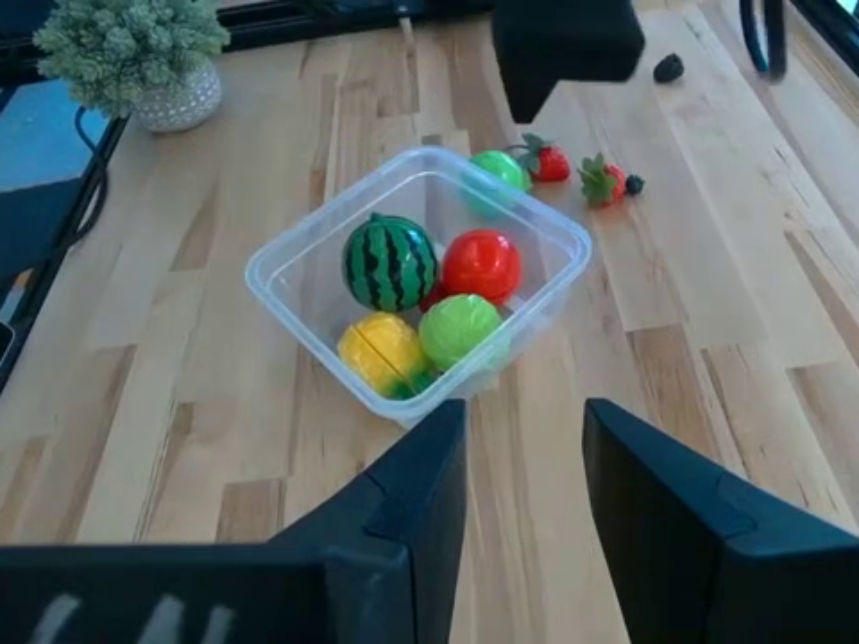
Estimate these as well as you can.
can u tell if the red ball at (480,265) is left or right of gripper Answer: My answer: left.
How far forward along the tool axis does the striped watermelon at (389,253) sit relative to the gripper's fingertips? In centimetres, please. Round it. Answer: Roughly 27 cm.
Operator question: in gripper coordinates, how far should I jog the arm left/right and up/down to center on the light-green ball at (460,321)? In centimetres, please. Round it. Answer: Move 2 cm left and 7 cm down.
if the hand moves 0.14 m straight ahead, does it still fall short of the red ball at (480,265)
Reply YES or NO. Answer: YES
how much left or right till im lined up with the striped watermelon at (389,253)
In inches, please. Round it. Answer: 3 in left, more or less.
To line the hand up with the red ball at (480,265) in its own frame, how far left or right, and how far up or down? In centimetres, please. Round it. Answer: It's 1 cm left and 5 cm down in the gripper's frame.
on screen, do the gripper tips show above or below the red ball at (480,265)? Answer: The gripper tips appear below the red ball at (480,265) in the 2D image.
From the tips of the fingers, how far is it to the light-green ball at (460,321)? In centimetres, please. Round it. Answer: It's 25 cm.
